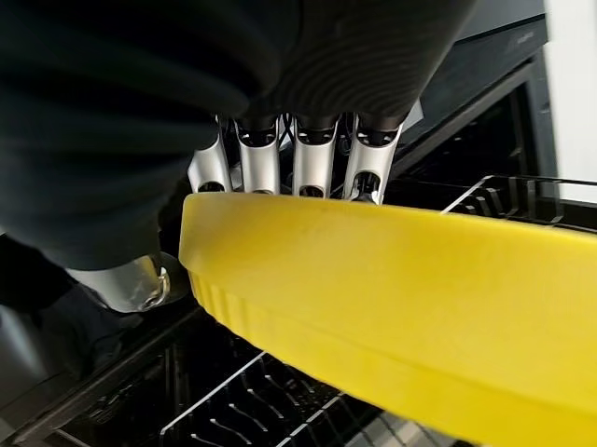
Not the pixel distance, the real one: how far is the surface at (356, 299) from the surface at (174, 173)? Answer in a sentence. A straight line from the surface at (356, 299) to the surface at (174, 173) would be 2.0 inches long.
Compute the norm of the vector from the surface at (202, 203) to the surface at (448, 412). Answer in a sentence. The segment joining the surface at (202, 203) and the surface at (448, 412) has a length of 3.5 inches.
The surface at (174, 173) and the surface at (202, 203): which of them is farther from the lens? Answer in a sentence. Between the surface at (174, 173) and the surface at (202, 203), the one lying at greater depth is the surface at (202, 203).
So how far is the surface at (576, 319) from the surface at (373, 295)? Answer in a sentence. The surface at (373, 295) lies at a distance from the surface at (576, 319) of about 1.4 inches.
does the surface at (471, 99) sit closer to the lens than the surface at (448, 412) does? nope
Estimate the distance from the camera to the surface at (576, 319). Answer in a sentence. The distance from the camera to the surface at (576, 319) is 2.1 inches.
